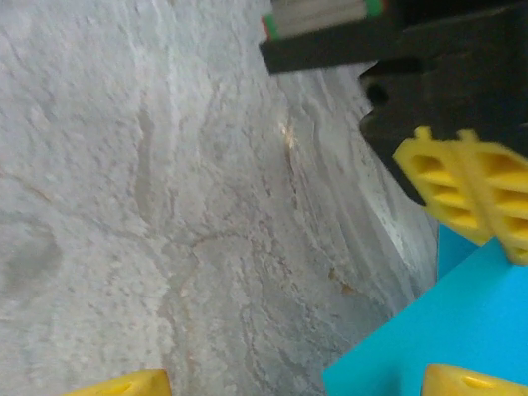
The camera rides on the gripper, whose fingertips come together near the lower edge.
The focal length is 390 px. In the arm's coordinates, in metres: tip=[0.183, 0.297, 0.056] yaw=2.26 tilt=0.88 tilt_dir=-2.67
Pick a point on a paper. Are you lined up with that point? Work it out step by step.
Paper: at (490, 318)
Going straight down, the gripper lands at: (266, 392)
Gap right in the picture ≈ 0.057 m
Gap up in the picture ≈ 0.018 m
Picture right, in the arm's axes = (cos(yaw), sin(yaw)) = (cos(2.26), sin(2.26)) = (-0.636, 0.772)
Picture up, in the arm's axes = (-sin(yaw), cos(yaw)) = (-0.772, -0.636)
Move = gap right * picture right + gap up * picture up = 0.057 * (-0.636, 0.772) + 0.018 * (-0.772, -0.636) = (-0.050, 0.033) m
New position = tip + move = (0.183, 0.297) + (-0.050, 0.033) = (0.133, 0.330) m
Length of the move = sqrt((-0.050)^2 + 0.033^2) = 0.060 m
Lined up (within 0.02 m)? 0.060 >= 0.02, so no
